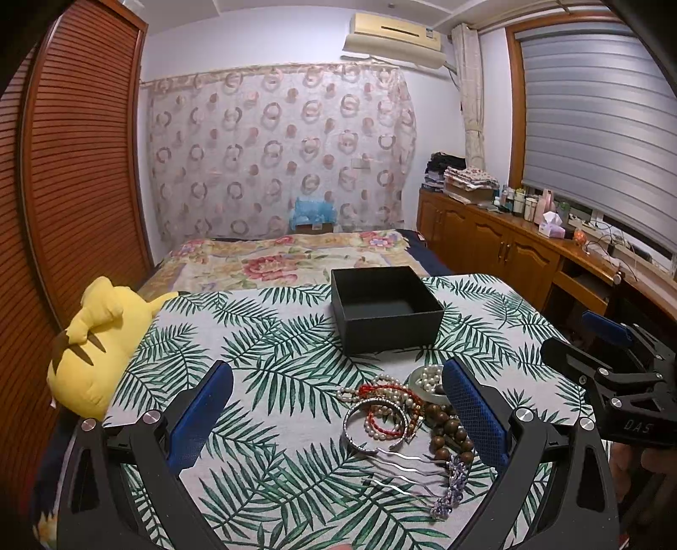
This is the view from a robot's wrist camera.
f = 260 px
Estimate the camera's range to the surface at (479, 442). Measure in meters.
0.069 m
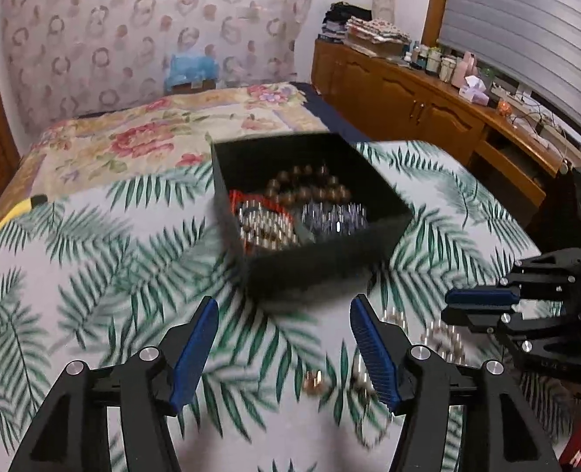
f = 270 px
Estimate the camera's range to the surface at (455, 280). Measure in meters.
0.219 m
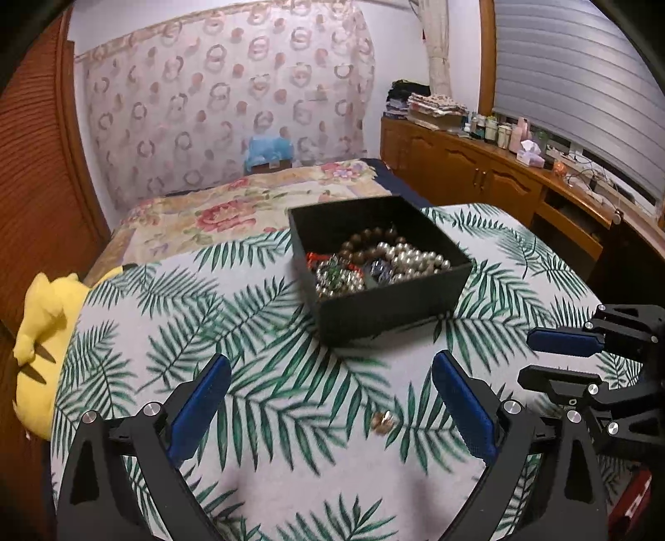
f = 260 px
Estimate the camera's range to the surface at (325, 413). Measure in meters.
0.157 m
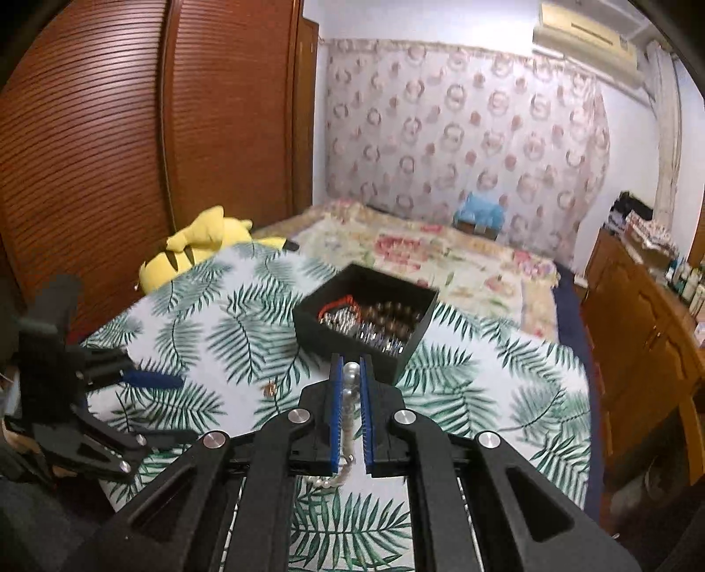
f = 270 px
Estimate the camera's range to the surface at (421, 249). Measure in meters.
1.211 m
